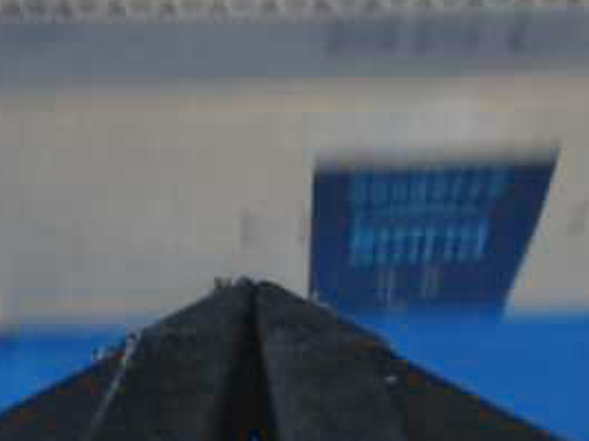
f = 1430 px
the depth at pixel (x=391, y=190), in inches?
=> About 11.9in.
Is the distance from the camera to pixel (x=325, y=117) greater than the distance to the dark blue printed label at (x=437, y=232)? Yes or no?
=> No.
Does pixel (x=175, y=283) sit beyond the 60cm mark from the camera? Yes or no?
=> No.
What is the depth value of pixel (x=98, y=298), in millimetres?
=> Maybe 342mm.
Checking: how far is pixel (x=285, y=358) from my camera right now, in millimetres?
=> 118mm, roughly.
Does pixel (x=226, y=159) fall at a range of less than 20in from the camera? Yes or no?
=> Yes.
